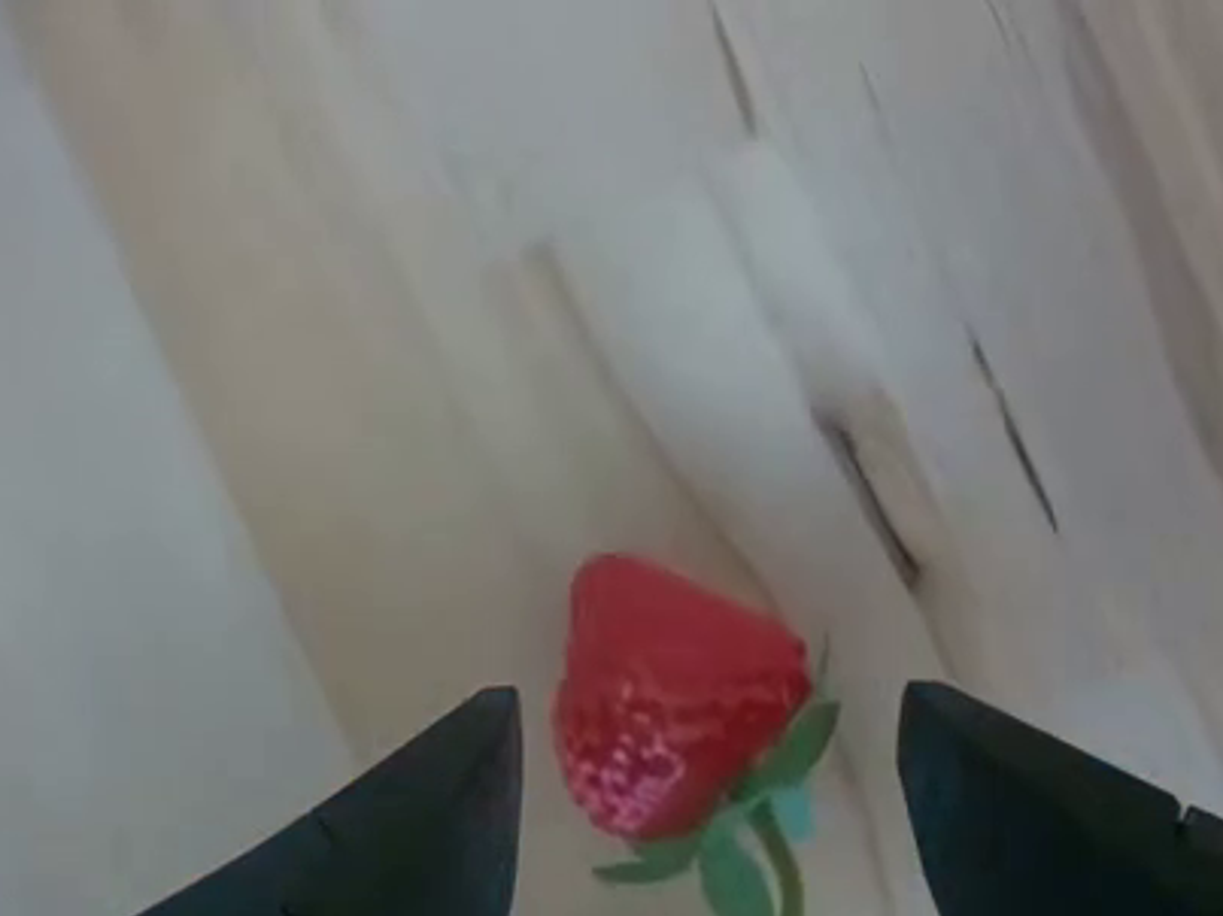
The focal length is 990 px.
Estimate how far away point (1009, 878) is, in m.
0.082
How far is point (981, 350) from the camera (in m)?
0.134
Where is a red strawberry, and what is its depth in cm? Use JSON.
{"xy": [687, 683], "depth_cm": 11.6}
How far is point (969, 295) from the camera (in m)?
0.133
